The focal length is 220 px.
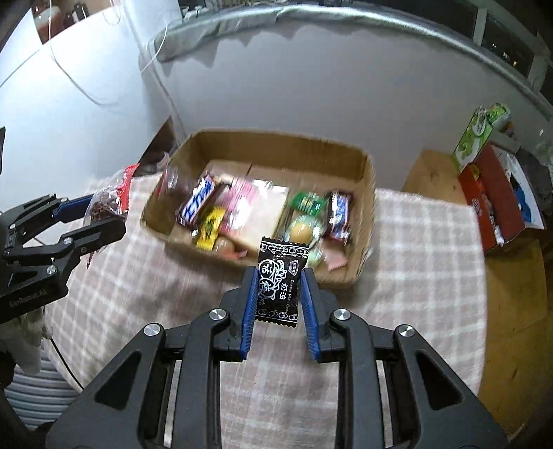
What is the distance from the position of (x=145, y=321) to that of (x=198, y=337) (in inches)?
9.41

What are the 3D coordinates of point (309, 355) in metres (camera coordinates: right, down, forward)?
(0.035, 0.140, 0.198)

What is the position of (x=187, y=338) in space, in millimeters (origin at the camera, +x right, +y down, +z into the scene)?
(-30, 39, 62)

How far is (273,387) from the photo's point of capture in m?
0.183

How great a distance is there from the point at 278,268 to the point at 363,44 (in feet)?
1.953

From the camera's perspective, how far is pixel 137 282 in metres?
0.255

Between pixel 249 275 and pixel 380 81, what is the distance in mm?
638

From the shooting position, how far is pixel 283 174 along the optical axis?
0.305m

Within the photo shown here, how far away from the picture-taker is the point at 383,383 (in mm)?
168

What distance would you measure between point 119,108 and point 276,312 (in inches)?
26.83

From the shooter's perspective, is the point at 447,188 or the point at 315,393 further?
the point at 447,188

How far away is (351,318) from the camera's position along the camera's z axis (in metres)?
0.073

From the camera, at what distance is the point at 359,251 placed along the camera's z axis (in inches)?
8.04

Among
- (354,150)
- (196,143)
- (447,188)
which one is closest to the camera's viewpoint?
(354,150)

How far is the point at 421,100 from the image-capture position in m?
0.468

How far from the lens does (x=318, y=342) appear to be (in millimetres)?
67

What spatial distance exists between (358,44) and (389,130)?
31.5 cm

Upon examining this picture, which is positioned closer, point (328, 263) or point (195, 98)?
point (328, 263)

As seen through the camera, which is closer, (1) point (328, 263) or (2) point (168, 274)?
(1) point (328, 263)

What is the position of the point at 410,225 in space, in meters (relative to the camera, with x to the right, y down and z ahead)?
(0.181, 0.002, 0.253)

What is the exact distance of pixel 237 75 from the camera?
52.8 cm

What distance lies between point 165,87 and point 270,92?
37.8 centimetres

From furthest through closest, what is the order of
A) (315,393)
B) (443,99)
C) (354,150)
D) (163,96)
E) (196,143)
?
(163,96) → (443,99) → (196,143) → (354,150) → (315,393)
